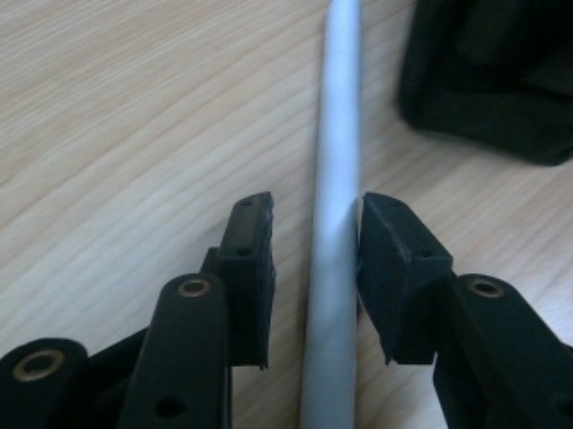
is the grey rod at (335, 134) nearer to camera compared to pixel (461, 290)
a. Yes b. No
b.
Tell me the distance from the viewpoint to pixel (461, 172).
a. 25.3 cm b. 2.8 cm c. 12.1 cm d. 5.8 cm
c.
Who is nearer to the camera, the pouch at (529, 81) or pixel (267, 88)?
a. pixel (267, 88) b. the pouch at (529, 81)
b.
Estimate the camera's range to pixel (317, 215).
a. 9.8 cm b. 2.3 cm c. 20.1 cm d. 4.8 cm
a.
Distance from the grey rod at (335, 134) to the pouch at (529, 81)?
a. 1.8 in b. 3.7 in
a.
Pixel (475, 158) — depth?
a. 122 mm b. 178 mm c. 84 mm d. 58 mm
a.
